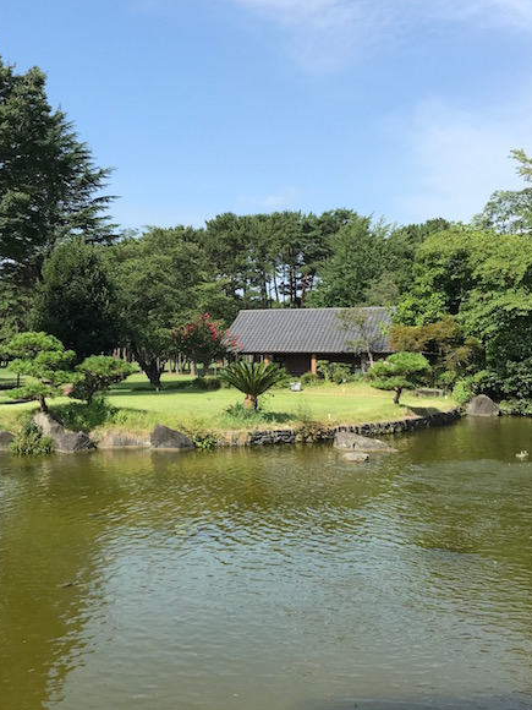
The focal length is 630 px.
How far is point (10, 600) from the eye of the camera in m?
7.84

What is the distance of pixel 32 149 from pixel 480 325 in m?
21.9

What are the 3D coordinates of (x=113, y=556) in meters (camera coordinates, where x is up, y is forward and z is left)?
(-3.03, 9.49, 2.30)

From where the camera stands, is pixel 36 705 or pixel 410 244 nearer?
pixel 36 705

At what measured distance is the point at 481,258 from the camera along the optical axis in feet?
104

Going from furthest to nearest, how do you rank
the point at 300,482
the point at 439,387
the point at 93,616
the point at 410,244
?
the point at 410,244 → the point at 439,387 → the point at 300,482 → the point at 93,616

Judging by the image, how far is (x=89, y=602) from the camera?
7.78 meters

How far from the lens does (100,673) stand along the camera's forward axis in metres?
6.06

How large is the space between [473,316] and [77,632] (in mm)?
27393

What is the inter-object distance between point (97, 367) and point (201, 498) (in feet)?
28.2

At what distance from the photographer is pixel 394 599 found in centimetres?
795

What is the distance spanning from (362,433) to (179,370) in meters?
29.9

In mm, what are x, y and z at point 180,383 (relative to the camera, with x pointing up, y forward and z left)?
(-1467, 32238, 4378)

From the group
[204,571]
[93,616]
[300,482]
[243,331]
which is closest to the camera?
[93,616]

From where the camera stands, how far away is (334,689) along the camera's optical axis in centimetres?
583

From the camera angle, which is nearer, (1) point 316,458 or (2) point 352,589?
(2) point 352,589

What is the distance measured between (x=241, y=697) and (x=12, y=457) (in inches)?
555

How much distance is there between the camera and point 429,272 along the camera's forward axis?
3393cm

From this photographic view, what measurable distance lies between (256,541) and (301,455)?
773cm

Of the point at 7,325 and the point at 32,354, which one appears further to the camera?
the point at 7,325

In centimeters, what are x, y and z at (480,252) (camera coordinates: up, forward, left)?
(498, 3136, -1042)

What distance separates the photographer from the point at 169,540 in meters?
10.3

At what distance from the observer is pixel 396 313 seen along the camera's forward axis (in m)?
36.3
